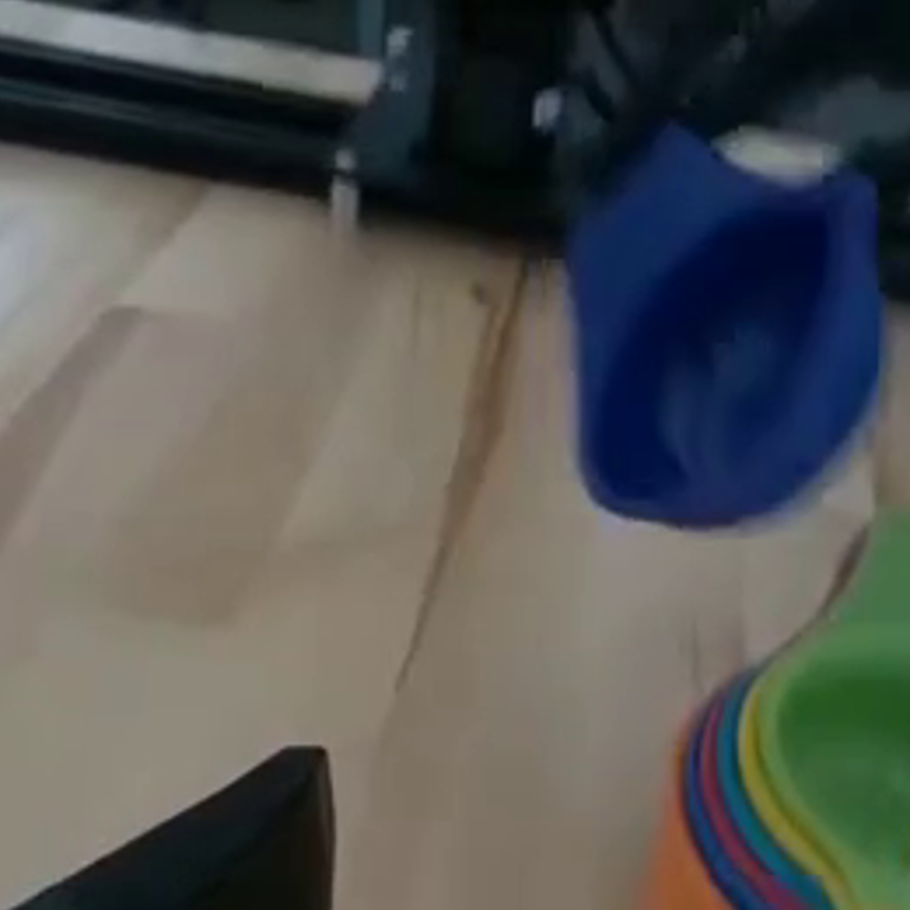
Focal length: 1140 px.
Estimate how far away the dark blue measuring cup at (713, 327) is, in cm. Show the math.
Actual size ≈ 4.8 cm
Edges: (575, 327), (880, 327)
Size in the image = 880 - 575 = 305 px
Distance = focal length × actual size / size in the image = 1140 × 4.8 / 305 = 17.9 cm
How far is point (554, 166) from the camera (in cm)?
49.1
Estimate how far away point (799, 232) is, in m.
0.161
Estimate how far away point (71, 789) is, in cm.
24.9
